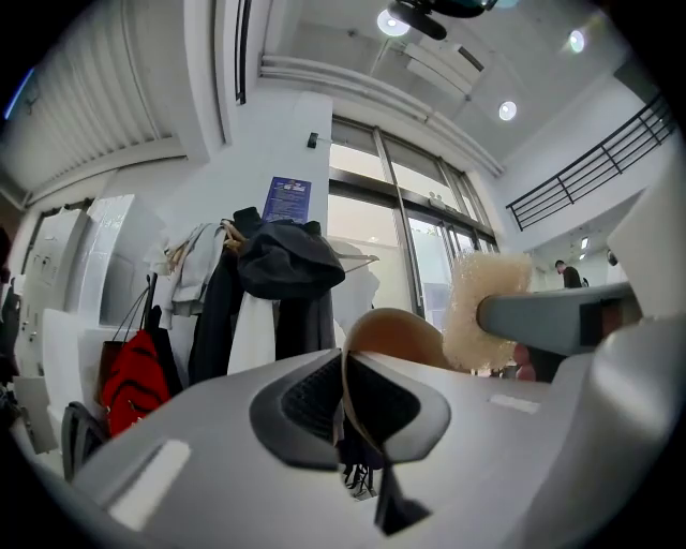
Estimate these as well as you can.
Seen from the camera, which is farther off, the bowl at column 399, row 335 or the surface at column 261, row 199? surface at column 261, row 199
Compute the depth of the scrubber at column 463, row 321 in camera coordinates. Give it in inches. 4
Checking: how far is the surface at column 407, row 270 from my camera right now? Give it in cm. 164
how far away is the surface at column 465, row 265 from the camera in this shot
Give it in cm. 9
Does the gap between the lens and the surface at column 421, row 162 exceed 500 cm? No.
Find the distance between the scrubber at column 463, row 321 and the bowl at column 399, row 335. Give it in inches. 2
